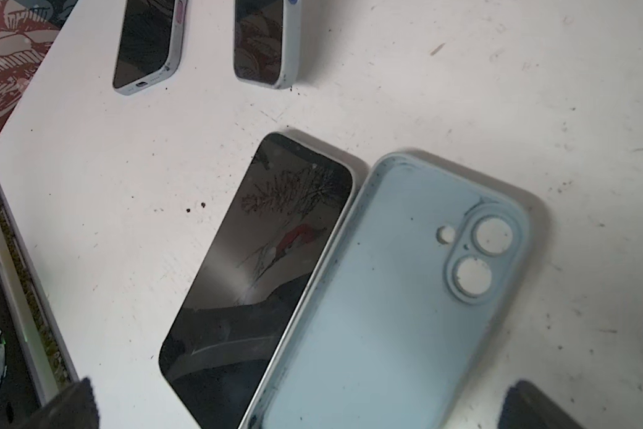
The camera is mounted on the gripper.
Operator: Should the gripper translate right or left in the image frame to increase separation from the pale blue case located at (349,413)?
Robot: Left
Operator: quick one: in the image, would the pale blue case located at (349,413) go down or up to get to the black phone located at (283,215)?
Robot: Up
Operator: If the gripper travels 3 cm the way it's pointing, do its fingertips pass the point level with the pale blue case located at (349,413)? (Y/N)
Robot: N
